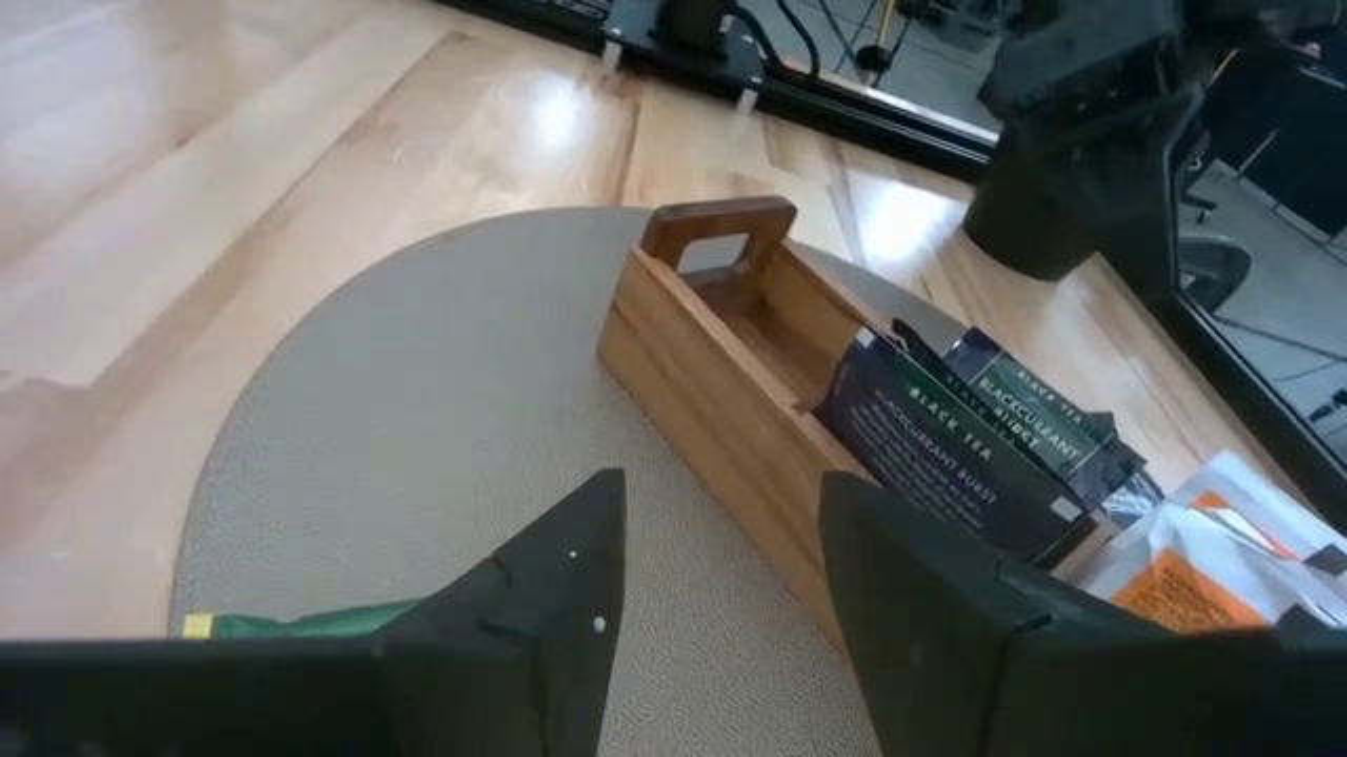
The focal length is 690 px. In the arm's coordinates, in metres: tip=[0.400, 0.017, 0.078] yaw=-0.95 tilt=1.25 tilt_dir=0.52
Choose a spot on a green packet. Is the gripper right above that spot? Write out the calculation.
Green packet: at (344, 619)
Going straight down, the gripper lands at: (597, 729)
Offset right in the picture: about -0.063 m
Offset up in the picture: about 0.015 m
Picture right, in the arm's axes = (cos(yaw), sin(yaw)) = (cos(-0.95), sin(-0.95)) = (0.582, -0.813)
Picture up, in the arm's axes = (-sin(yaw), cos(yaw)) = (0.813, 0.582)
Move = offset right * picture right + offset up * picture up = -0.063 * (0.582, -0.813) + 0.015 * (0.813, 0.582) = (-0.024, 0.060) m
Target = tip + move = (0.400, 0.017) + (-0.024, 0.060) = (0.376, 0.077) m
Distance to move = sqrt((-0.024)^2 + 0.060^2) = 0.065 m
Lined up (within 0.02 m)? 0.065 >= 0.02, so no
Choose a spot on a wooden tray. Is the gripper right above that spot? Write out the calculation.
Wooden tray: at (722, 343)
Going straight down, the gripper lands at: (597, 729)
Offset right in the picture: about 0.019 m
Offset up in the picture: about 0.098 m
Picture right, in the arm's axes = (cos(yaw), sin(yaw)) = (cos(-0.95), sin(-0.95)) = (0.582, -0.813)
Picture up, in the arm's axes = (-sin(yaw), cos(yaw)) = (0.813, 0.582)
Move = offset right * picture right + offset up * picture up = 0.019 * (0.582, -0.813) + 0.098 * (0.813, 0.582) = (0.091, 0.042) m
Target = tip + move = (0.400, 0.017) + (0.091, 0.042) = (0.491, 0.059) m
Distance to move = sqrt(0.091^2 + 0.042^2) = 0.100 m
Lined up (within 0.02 m)? 0.100 >= 0.02, so no
